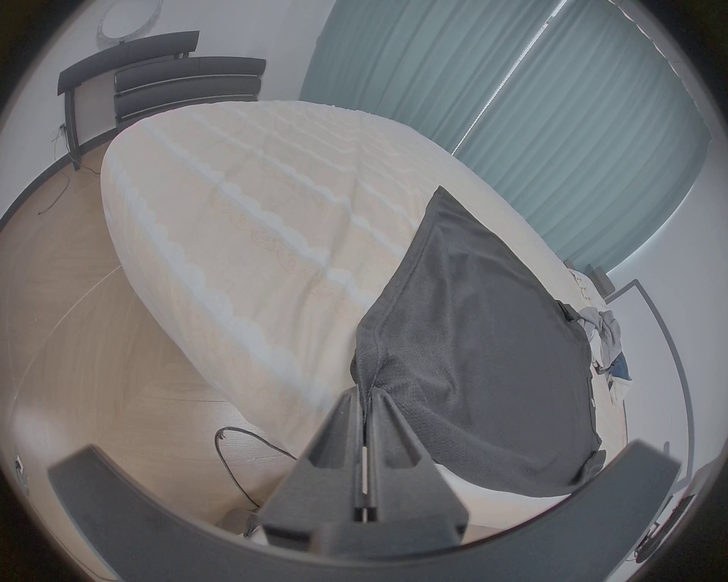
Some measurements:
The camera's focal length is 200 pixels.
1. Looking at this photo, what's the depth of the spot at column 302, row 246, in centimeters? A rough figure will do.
Looks like 15 centimeters.
